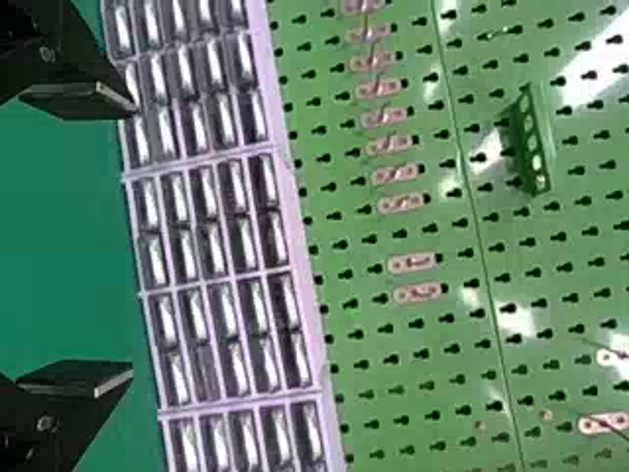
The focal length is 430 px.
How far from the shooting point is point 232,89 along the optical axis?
583 millimetres

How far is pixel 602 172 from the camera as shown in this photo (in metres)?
0.67

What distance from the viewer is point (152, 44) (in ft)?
1.97

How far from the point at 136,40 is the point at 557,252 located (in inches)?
28.10

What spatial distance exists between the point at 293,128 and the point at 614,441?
2.353ft

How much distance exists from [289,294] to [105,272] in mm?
235

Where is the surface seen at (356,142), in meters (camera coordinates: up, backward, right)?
(0.158, -0.720, 0.072)

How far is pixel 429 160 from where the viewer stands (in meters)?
0.70

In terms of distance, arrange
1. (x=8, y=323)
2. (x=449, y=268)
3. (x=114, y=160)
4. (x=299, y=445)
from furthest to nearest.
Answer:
(x=449, y=268) → (x=114, y=160) → (x=299, y=445) → (x=8, y=323)

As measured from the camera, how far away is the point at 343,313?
2.326ft

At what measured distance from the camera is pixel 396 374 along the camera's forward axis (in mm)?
691

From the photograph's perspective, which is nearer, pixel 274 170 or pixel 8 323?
pixel 8 323

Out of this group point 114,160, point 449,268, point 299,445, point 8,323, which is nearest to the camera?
point 8,323

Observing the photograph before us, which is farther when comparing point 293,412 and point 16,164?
point 293,412

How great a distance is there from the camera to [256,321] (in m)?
0.57

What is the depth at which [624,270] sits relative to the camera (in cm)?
65.2

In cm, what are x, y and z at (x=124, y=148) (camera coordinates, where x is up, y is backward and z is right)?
(12.4, -60.6, -26.9)

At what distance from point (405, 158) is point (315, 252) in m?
0.22

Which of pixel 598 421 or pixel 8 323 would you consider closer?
pixel 8 323

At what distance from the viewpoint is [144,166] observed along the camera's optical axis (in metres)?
0.60

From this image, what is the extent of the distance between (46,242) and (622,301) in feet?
2.63

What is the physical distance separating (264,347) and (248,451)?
0.451 feet

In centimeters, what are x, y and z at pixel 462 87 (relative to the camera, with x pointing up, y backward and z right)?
(24.8, -70.4, 24.8)
